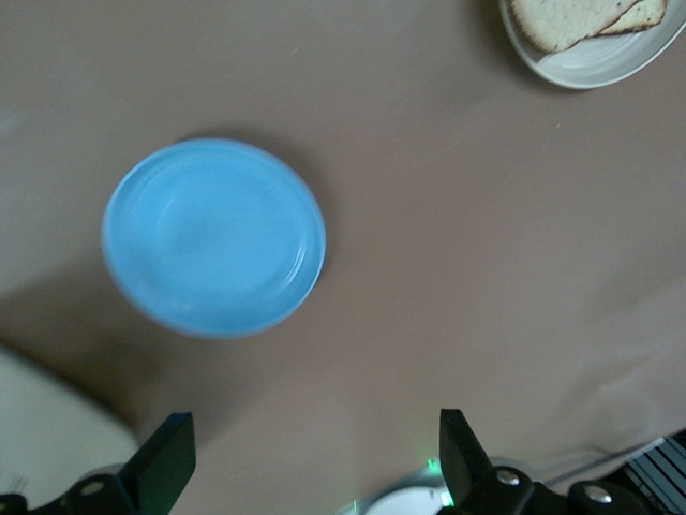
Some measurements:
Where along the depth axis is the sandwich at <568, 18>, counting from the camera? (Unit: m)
Roughly 0.364 meters.
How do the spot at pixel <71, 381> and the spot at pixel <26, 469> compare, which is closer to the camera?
The spot at pixel <26, 469> is the nearer one.
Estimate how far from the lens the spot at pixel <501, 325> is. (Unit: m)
Around 0.524 meters.
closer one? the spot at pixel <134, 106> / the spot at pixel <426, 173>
The spot at pixel <134, 106> sits closer.
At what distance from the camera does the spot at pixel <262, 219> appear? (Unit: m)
Depth: 0.402 meters.
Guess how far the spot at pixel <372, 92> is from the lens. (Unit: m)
That's 0.377 meters.
